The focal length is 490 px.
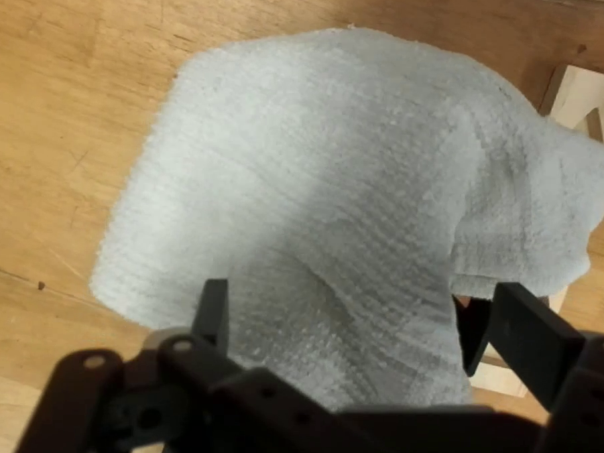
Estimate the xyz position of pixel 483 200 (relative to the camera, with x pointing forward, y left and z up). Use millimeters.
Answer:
(179, -64, 9)

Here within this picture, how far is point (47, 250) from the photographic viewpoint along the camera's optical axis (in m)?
0.32

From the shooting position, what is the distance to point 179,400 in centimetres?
11.0

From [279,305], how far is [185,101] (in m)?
0.08

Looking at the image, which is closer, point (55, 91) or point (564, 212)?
point (564, 212)

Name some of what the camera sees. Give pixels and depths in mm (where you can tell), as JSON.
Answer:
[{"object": "towel", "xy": [307, 159], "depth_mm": 167}, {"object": "basket", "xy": [473, 327]}]

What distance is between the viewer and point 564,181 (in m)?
0.18

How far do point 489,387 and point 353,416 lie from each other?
29.2 cm

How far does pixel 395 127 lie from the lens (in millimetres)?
164

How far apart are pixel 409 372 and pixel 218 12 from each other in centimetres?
23.8

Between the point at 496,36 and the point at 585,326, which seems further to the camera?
the point at 585,326

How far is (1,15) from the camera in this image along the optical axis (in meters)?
0.29

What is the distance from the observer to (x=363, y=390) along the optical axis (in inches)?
6.35

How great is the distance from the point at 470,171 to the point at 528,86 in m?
0.18

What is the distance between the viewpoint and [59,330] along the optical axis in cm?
33.6

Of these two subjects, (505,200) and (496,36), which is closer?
(505,200)

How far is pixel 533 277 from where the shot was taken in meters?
0.19

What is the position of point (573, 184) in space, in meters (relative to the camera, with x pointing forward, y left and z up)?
(0.184, -0.097, 0.015)
